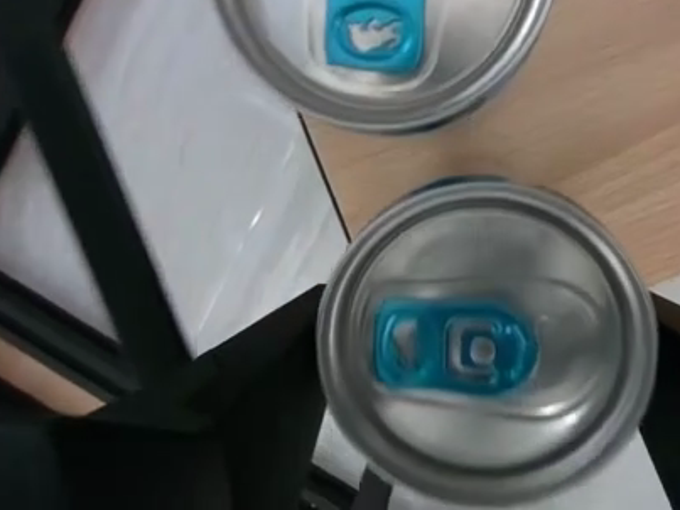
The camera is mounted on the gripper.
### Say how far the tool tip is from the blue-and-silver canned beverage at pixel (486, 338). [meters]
Around 0.03 meters to the blue-and-silver canned beverage at pixel (486, 338).

